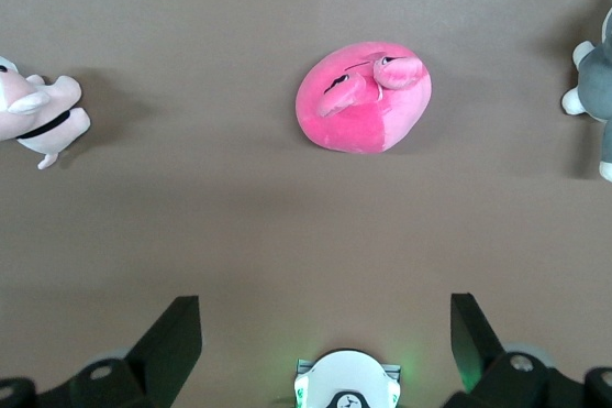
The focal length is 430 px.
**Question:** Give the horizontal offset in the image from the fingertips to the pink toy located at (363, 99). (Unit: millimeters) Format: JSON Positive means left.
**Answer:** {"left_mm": -25}

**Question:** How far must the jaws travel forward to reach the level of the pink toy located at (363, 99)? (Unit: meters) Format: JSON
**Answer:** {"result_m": 0.353}

